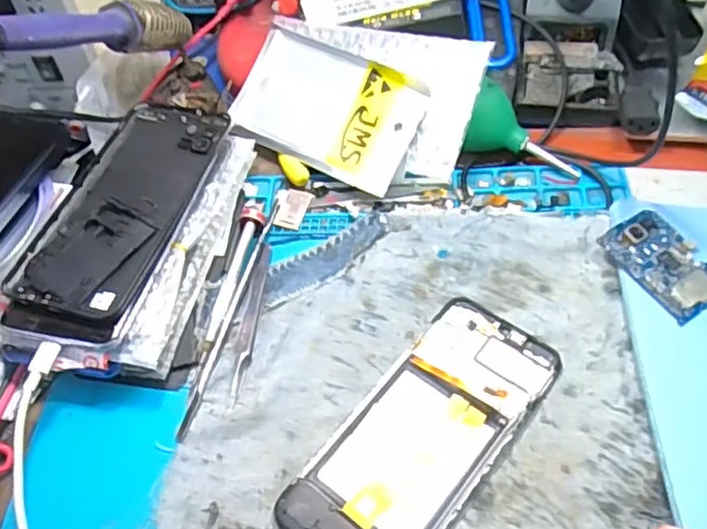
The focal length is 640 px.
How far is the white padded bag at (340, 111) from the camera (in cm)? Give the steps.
Endpoints: (249, 72), (409, 148)
Real size ≈ 12.1 cm
Apparent size = sqrt((409 - 249)^2 + (148 - 72)^2) = 177 px
Distance from the camera = focal length * real size / apparent size = 640 * 12.1 / 177 = 43.8 cm
